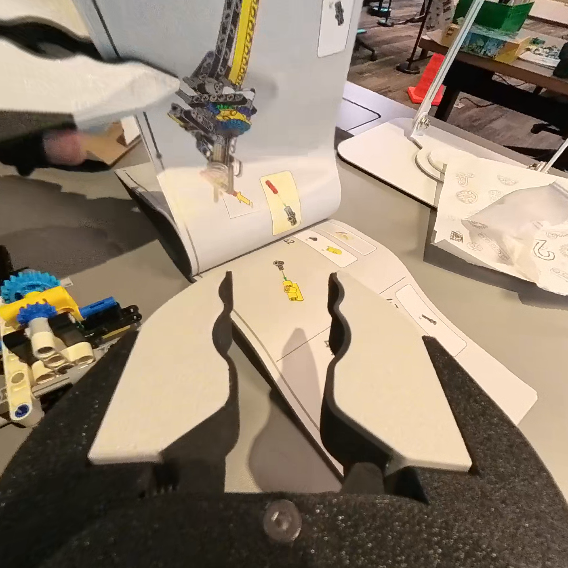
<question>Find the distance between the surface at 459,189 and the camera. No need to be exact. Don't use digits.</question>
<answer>thirty-one centimetres</answer>
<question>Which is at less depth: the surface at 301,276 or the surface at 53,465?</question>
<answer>the surface at 53,465</answer>
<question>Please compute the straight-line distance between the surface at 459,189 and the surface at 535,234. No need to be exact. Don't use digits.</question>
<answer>eight centimetres</answer>
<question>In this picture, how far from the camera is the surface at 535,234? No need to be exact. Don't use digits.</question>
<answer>twenty-seven centimetres</answer>
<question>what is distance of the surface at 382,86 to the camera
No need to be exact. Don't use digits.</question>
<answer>three hundred nine centimetres</answer>
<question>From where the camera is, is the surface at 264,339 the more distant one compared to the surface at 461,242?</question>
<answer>nope</answer>
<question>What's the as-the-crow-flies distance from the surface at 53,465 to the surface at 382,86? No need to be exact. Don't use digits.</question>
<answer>three hundred sixty-nine centimetres</answer>
